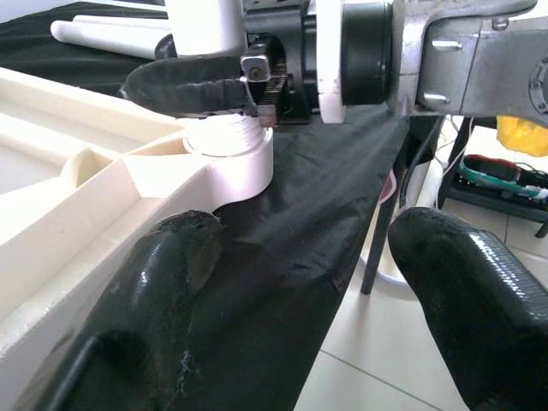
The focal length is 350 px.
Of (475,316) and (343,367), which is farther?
(343,367)

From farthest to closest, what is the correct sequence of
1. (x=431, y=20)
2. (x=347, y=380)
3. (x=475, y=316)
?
(x=347, y=380), (x=431, y=20), (x=475, y=316)

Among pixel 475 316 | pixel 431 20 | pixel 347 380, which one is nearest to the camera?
pixel 475 316

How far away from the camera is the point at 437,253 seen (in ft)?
0.251

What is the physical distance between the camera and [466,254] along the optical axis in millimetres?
69

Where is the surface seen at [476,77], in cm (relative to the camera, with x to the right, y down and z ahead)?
(7.3, -4.7, 12.6)

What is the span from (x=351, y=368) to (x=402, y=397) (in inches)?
5.00

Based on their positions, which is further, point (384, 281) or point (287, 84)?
point (384, 281)

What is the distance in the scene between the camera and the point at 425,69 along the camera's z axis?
13.2 centimetres

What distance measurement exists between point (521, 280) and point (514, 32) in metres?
0.093

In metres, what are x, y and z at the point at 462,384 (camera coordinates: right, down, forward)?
(0.036, 0.035, 0.068)

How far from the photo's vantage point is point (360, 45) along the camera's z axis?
131 millimetres

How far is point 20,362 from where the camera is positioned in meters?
0.085

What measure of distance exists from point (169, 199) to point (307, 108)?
0.070 meters

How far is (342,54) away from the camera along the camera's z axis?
134mm

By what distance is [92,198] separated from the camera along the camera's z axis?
0.133 metres

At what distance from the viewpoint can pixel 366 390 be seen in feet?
2.668

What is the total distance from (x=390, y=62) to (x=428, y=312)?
0.318 feet

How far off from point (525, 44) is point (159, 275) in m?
0.132

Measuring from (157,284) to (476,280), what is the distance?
0.195 ft

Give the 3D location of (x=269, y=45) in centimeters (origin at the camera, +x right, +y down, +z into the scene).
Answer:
(-0.3, -5.9, 12.7)

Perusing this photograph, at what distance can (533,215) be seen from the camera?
2.908 ft
